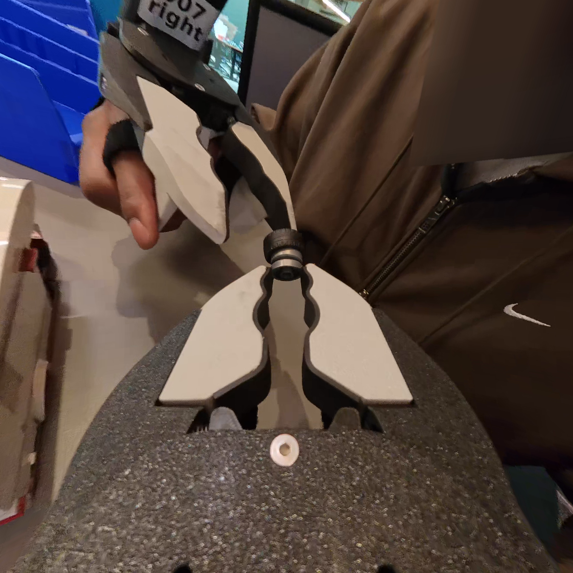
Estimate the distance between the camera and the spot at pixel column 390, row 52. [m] 0.221 m.
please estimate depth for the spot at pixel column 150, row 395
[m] 0.064 m.
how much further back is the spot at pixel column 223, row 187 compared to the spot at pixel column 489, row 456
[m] 0.059 m.
